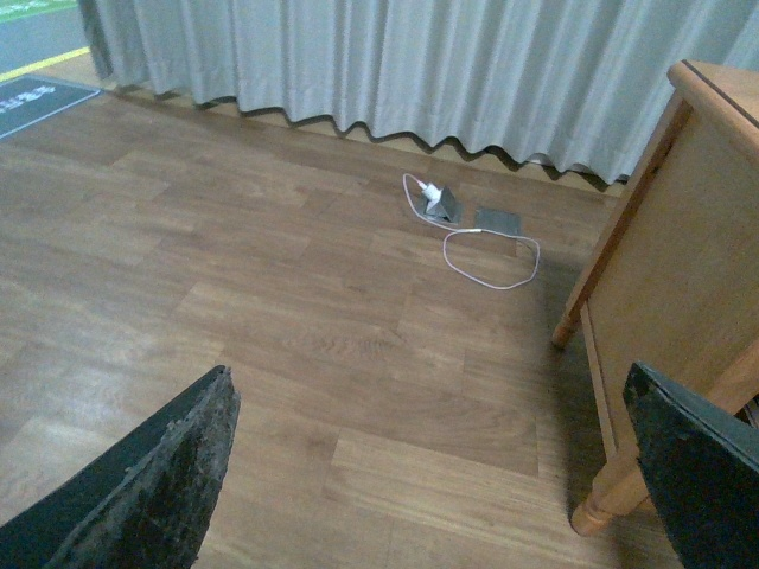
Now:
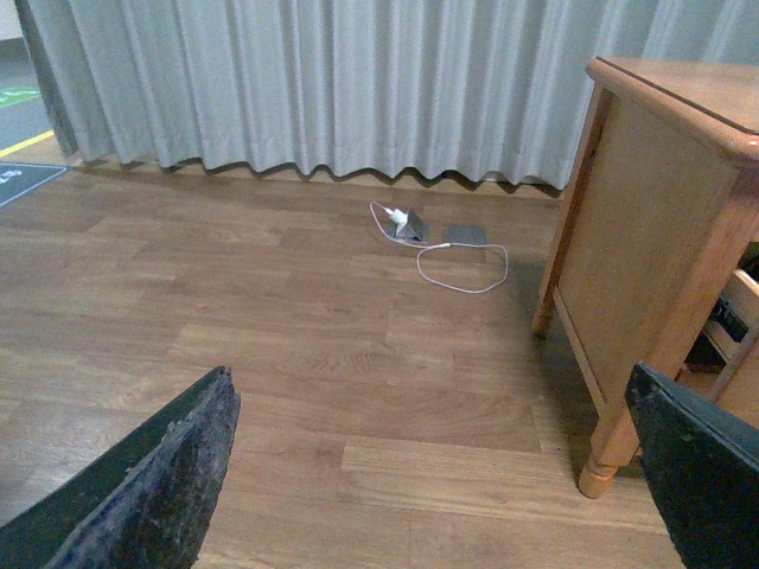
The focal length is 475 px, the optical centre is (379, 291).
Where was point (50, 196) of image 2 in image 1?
[80, 119]
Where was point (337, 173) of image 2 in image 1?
[375, 134]
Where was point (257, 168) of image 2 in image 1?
[293, 117]
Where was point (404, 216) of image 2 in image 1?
[438, 192]
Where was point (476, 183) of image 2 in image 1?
[519, 164]
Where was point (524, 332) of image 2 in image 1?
[543, 340]
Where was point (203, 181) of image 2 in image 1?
[235, 124]
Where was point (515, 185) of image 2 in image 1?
[561, 172]
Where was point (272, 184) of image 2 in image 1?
[306, 136]
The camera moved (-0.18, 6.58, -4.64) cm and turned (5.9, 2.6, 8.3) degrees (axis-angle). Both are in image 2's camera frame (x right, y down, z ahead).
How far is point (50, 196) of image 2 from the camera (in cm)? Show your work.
Match in image 1: (80, 119)
Lens distortion: small
Corrected for the turn = (80, 119) rotated by (-5.9, -2.6, -8.3) degrees = (39, 214)
Shift in y = 214 - 196 = 18 px
Pixels from centre = 214 - 291 = -77 px
Depth = (focal length * move down - pixels from centre * move ahead) / shift = (475 * 6.58 - (-77) * (-4.64)) / 18 = (3125.5 - 357.28) / 18 = 2768.22 / 18 = 153.8 cm
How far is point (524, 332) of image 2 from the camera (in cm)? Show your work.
Match in image 1: (543, 340)
Lens distortion: small
Corrected for the turn = (543, 340) rotated by (-5.9, -2.6, -8.3) degrees = (530, 366)
Shift in y = 366 - 332 = 34 px
Pixels from centre = 366 - 291 = 75 px
Depth = (focal length * move down - pixels from centre * move ahead) / shift = (475 * 6.58 - 75 * (-4.64)) / 34 = (3125.5 - (-348)) / 34 = 3473.5 / 34 = 102.2 cm
